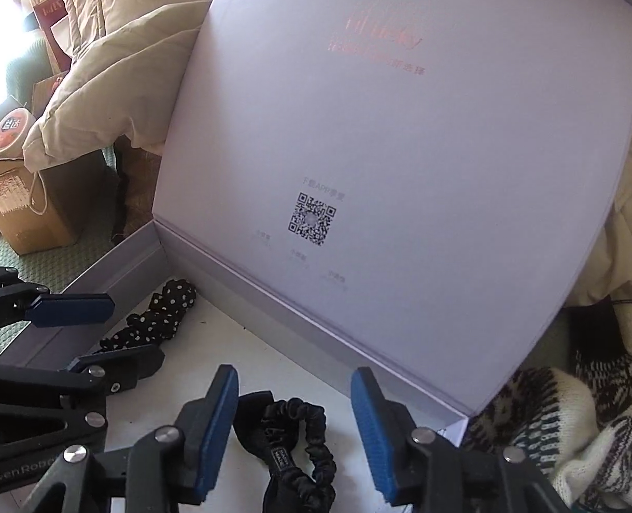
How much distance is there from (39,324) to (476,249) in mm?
214

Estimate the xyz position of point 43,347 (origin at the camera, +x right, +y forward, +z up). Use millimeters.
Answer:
(-174, 141, -53)

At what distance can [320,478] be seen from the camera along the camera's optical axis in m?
0.136

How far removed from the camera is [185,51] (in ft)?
0.504

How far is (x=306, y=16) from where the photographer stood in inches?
4.83

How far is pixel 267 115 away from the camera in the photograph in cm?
14.2

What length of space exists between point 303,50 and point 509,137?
0.097 m

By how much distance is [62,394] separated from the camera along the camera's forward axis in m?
0.080

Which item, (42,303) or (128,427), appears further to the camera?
(128,427)

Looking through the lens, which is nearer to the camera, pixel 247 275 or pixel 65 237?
pixel 247 275

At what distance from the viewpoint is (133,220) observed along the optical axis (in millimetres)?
247

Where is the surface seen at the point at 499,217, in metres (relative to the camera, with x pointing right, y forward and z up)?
(0.070, 0.107, 0.016)

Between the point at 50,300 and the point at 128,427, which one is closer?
the point at 50,300

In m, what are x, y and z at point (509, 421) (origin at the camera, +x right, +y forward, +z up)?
(0.126, 0.154, -0.099)

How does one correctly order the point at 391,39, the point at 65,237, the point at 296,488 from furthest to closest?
the point at 65,237
the point at 296,488
the point at 391,39

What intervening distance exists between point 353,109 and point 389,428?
119 millimetres

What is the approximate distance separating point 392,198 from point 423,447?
0.092 meters

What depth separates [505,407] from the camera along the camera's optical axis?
15.6cm

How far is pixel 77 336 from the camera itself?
0.543 ft

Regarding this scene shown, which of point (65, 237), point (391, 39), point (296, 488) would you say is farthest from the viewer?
point (65, 237)

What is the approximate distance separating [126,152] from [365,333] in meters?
0.270

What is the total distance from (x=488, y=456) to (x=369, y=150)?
4.63 inches

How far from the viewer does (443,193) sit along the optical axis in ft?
0.379
